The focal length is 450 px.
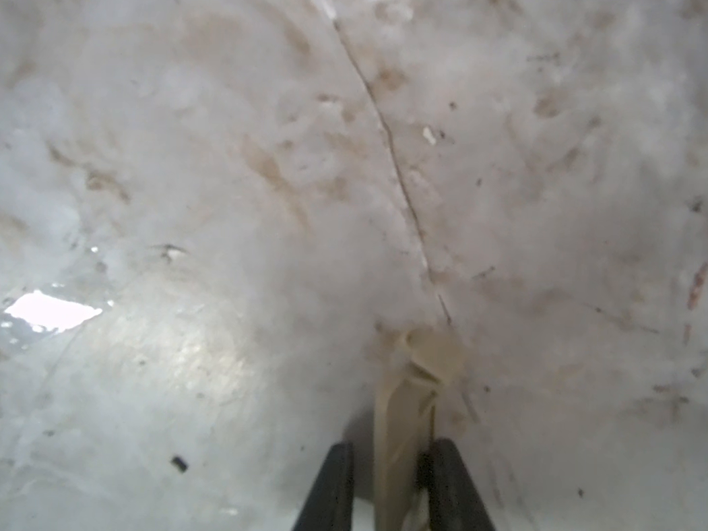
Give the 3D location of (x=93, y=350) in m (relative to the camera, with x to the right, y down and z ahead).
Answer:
(-0.051, 0.015, 0.097)

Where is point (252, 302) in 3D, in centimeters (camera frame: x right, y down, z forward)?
(-2.0, 0.6, 9.3)

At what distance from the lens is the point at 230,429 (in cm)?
10.2

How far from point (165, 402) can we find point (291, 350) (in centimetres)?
2.8

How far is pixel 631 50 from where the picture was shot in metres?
0.075

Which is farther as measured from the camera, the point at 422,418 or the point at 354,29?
the point at 422,418

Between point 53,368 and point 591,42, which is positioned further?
point 53,368

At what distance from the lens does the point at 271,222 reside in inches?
3.47

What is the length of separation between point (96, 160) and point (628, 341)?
10.9 cm

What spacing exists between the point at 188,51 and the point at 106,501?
0.293ft

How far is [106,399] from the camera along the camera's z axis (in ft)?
0.330

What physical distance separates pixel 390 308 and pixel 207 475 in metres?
0.052

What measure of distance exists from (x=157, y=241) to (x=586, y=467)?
0.328 feet

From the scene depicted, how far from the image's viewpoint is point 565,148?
8.1cm

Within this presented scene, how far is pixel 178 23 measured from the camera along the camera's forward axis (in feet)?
0.257

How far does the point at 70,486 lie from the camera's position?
107 mm

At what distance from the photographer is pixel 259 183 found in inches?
3.38

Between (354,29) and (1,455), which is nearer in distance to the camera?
(354,29)

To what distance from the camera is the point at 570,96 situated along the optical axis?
7.8 cm

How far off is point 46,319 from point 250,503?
55mm

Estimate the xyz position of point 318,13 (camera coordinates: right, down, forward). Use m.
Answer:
(-0.006, -0.042, 0.076)
